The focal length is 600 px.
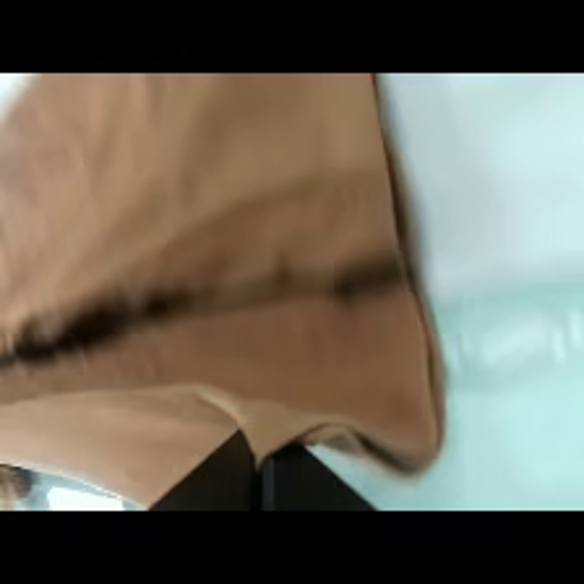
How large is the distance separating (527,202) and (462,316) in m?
0.045

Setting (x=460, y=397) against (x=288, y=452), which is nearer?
(x=288, y=452)

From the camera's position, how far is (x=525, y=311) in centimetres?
19.4

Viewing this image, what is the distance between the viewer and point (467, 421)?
22.1cm

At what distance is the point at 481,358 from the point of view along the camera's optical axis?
210 millimetres

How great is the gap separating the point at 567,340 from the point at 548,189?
48mm

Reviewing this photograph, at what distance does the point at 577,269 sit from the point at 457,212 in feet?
0.134

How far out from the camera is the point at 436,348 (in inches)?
8.73

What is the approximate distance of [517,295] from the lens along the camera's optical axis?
19.4 cm

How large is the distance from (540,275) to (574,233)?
0.053 feet

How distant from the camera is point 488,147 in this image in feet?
0.610

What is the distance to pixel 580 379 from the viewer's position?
189mm

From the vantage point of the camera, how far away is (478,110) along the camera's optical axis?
18.6cm

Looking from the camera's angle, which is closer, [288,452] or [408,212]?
[288,452]

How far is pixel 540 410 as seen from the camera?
200mm

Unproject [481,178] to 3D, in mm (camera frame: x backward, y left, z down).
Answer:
(-190, -72, -46)

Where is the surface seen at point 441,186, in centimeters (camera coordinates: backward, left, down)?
(-20.1, -6.3, -4.6)

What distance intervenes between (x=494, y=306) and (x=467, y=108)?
2.54 inches

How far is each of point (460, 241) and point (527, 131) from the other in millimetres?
39

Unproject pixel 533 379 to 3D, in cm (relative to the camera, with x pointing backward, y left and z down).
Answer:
(-19.9, -9.3, 1.8)
